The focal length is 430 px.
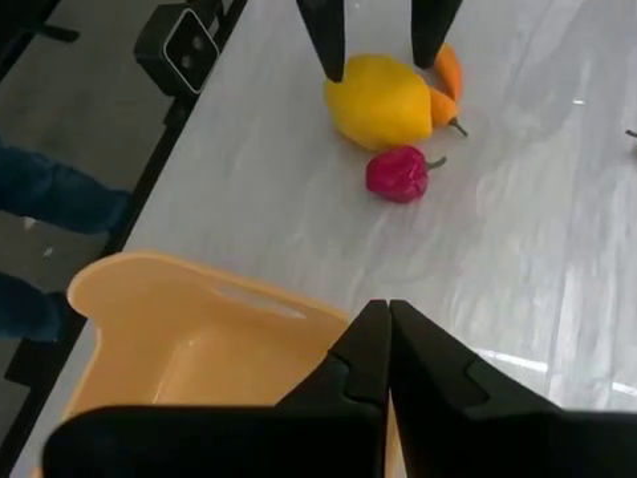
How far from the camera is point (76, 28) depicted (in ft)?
5.882

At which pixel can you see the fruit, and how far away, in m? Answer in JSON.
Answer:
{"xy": [380, 101], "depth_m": 0.231}

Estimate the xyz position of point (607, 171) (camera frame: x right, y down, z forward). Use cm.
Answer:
(16.4, -3.8, 23.2)

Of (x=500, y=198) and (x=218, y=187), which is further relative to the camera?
(x=218, y=187)

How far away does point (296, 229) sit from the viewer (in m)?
0.264

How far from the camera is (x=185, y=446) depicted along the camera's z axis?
3.6 cm

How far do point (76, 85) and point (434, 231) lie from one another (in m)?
1.807

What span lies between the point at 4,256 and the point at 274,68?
57.52 inches

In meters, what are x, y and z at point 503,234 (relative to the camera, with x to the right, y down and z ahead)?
(0.103, -0.003, 0.233)

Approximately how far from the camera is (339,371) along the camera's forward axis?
0.222 ft

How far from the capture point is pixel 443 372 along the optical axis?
67 mm

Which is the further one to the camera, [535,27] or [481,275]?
[535,27]

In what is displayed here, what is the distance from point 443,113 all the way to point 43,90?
1.882m

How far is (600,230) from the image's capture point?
0.221m

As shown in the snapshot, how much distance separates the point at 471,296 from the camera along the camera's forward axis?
0.737 feet

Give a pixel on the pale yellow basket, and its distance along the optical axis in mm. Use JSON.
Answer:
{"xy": [177, 352], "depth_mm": 246}

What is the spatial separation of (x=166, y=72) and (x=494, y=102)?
216mm

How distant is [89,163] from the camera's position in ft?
4.900

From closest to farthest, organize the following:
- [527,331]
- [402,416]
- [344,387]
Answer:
[344,387] → [402,416] → [527,331]
